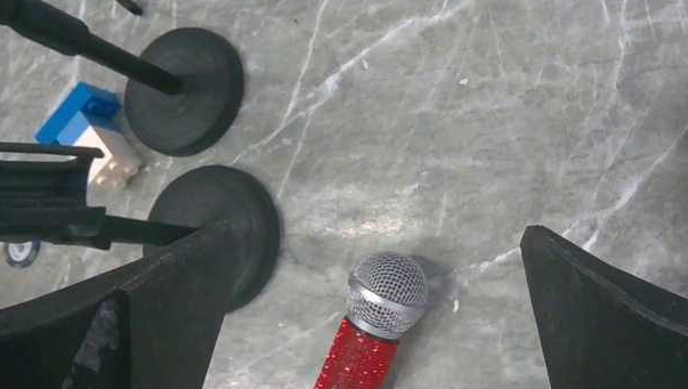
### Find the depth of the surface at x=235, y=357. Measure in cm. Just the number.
38.2

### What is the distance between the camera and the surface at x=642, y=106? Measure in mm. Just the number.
292

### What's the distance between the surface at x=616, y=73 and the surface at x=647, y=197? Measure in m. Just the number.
0.083

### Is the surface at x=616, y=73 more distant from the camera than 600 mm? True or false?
false

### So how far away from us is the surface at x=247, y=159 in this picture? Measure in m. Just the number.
0.401

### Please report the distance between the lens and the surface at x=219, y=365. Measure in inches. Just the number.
15.2

